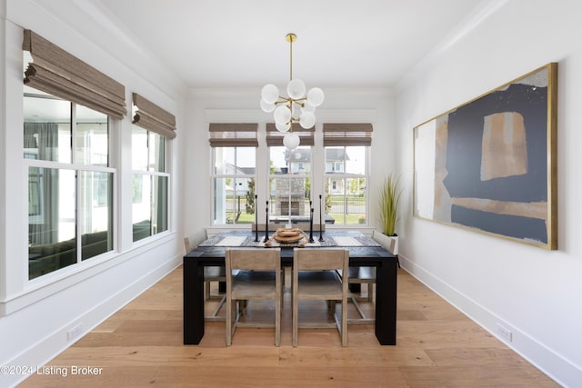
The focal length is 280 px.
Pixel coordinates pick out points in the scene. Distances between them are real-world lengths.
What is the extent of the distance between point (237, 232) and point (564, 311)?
2.90 m

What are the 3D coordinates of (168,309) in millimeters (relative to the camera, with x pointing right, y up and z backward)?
(-1270, -1199, -2857)

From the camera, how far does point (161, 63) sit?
11.7 ft

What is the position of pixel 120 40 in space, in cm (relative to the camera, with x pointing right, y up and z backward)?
(-177, 159, -285)

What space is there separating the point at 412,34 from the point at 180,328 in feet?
12.1

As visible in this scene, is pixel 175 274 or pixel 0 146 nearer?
pixel 0 146

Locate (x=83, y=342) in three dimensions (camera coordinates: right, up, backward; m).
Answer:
(-1.70, -1.21, -2.25)

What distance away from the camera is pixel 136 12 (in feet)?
8.30

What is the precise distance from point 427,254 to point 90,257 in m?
3.75

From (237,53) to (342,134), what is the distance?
2073mm

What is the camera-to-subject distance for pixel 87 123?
8.30 ft

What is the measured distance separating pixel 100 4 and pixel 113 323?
286cm

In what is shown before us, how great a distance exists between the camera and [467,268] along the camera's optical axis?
2738mm

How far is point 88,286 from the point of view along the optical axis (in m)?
2.45

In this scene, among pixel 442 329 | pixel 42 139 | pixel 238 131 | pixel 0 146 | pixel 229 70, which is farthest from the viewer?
pixel 238 131

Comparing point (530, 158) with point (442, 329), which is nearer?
point (530, 158)

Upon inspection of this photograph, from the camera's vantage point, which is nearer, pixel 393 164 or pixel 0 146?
pixel 0 146

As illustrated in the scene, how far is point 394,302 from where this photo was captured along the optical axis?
2230 mm

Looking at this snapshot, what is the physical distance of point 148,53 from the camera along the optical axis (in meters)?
3.26

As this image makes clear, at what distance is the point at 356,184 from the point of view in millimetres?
4703

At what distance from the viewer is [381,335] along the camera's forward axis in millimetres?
2217

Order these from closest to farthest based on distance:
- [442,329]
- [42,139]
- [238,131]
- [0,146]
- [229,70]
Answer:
[0,146], [42,139], [442,329], [229,70], [238,131]

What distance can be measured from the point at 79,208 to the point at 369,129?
3.99m
